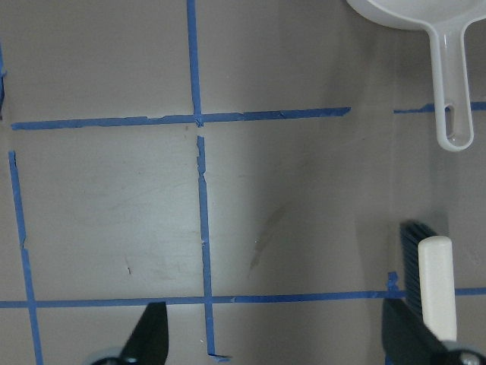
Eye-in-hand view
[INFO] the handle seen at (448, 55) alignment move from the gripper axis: 7.6 in to the right and 6.5 in up
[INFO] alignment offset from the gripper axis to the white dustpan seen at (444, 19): 8.5 in to the right and 8.6 in up
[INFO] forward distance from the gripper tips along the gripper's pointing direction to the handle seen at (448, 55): 8.3 in
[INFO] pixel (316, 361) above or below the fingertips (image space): below
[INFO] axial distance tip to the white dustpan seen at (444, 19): 10.3 in
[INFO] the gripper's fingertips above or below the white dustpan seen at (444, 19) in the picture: below
